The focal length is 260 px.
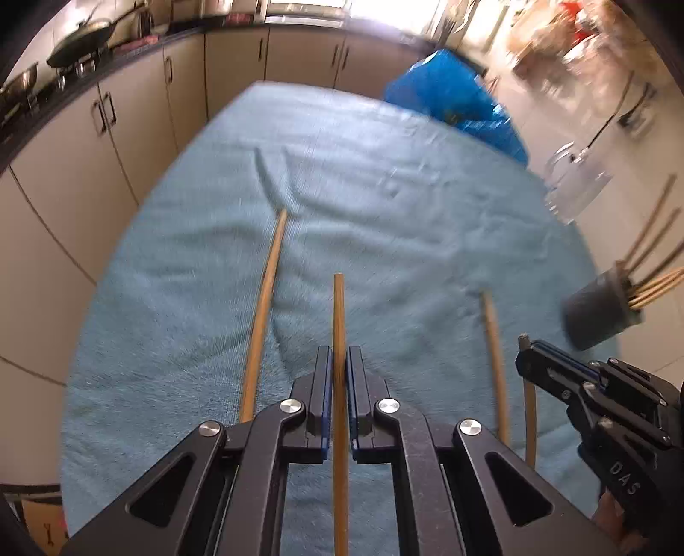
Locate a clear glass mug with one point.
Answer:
[577, 184]

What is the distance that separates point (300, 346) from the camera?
0.539ft

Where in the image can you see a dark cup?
[599, 308]

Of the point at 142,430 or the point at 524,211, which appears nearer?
the point at 142,430

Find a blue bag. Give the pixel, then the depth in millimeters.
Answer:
(462, 103), 562 millimeters

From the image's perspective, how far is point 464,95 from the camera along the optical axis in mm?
535

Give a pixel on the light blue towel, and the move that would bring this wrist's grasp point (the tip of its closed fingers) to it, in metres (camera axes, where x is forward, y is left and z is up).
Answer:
(385, 171), offset (0.146, -0.052, 0.165)

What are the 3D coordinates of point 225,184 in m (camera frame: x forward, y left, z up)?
(0.217, 0.108, 0.095)

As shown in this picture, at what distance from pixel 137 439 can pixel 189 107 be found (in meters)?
1.49

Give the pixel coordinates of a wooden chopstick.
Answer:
(339, 308)

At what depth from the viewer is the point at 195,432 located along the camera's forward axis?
0.06m

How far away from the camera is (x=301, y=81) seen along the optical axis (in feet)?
3.39

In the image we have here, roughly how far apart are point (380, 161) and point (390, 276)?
0.523 feet

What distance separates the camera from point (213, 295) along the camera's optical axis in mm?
167

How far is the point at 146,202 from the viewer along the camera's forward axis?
0.19 m

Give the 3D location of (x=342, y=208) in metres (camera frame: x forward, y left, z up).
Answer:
(0.231, -0.002, 0.070)

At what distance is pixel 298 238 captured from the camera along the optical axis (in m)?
0.20

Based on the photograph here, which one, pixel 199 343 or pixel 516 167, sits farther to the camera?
pixel 516 167

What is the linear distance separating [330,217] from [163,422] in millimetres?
204

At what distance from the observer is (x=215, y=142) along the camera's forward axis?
248 mm

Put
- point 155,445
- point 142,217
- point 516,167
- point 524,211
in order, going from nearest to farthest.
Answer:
1. point 155,445
2. point 142,217
3. point 524,211
4. point 516,167

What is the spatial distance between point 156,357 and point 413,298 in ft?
0.63
